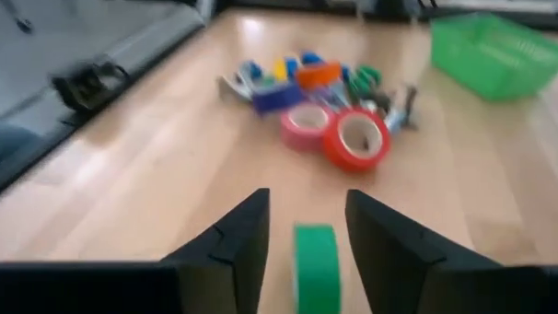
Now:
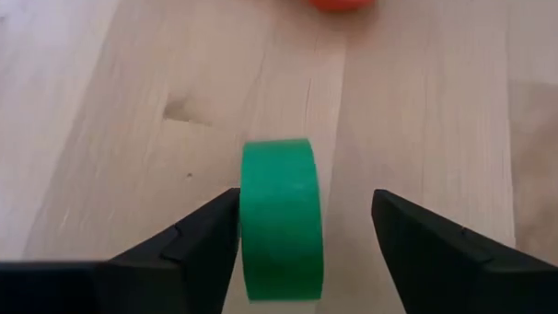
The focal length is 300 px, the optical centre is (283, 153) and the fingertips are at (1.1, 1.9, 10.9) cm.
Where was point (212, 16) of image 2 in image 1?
[276, 169]
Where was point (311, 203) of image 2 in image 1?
[332, 253]
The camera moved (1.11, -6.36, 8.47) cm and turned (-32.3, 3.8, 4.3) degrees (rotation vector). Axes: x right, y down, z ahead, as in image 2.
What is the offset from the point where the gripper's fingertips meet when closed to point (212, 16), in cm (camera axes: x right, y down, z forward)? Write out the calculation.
Same point in image 1: (276, 169)
Lens distortion: small
Without the rotation = (276, 169) rotated by (32.3, -3.8, -4.3) degrees = (247, -14)
Parallax in x = 247 - 212 = 35 px
Pixels from centre = 247 - 283 = -36 px
Depth = (focal length * move right - pixels from centre * move ahead) / parallax = (300 * 1.11 - (-36) * 8.47) / 35 = (333 - (-304.92)) / 35 = 637.92 / 35 = 18.2 cm
Right of the camera = (x - centre x) * depth / focal length = (212 - 283) * 18.2 / 300 = -4.3 cm
Down from the camera = (y - centre y) * depth / focal length = (16 - 153) * 18.2 / 300 = -8.3 cm
From the fingertips = (right, down, depth) - fingertips = (-4.3, -8.3, 18.2) - (1.1, 1.9, 10.9) = (-5.4, -10.2, 7.3) cm
Would the fingertips close on that exact spot? no
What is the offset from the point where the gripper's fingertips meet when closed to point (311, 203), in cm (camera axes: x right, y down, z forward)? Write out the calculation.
Same point in image 1: (332, 253)
Lens distortion: small
Without the rotation = (332, 253) rotated by (32.3, -3.8, -4.3) degrees = (311, 76)
Parallax in y = 76 - 203 = -127 px
Pixels from centre = 76 - 153 = -77 px
Depth = (focal length * move down - pixels from centre * move ahead) / parallax = (300 * (-6.36) - (-77) * 8.47) / (-127) = (-1908 - (-652.19)) / (-127) = -1255.81 / (-127) = 9.9 cm
Right of the camera = (x - centre x) * depth / focal length = (311 - 283) * 9.9 / 300 = 0.9 cm
Down from the camera = (y - centre y) * depth / focal length = (203 - 153) * 9.9 / 300 = 1.6 cm
From the fingertips = (right, down, depth) - fingertips = (0.9, 1.6, 9.9) - (1.1, 1.9, 10.9) = (-0.2, -0.3, -1.0) cm
Would the fingertips close on that exact spot? yes
